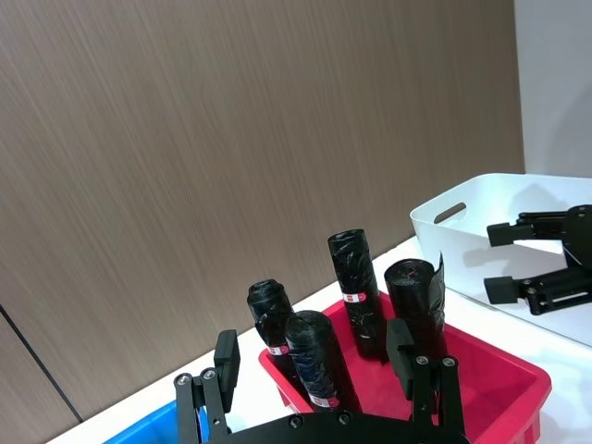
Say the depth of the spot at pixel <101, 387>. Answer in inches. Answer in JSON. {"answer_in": 20.2}
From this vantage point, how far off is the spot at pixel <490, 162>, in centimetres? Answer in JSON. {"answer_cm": 80.9}
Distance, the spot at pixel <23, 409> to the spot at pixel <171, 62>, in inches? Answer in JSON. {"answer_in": 19.6}
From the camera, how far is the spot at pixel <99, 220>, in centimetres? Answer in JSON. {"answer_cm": 47.8}
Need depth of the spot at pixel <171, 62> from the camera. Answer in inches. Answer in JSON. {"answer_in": 19.0}
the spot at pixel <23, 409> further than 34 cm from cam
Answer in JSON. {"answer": true}
